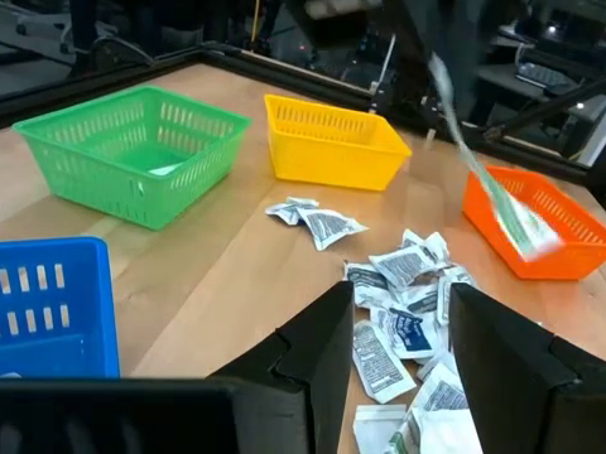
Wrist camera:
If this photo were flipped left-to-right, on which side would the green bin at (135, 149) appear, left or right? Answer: right
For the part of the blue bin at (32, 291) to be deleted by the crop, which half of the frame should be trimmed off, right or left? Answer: left
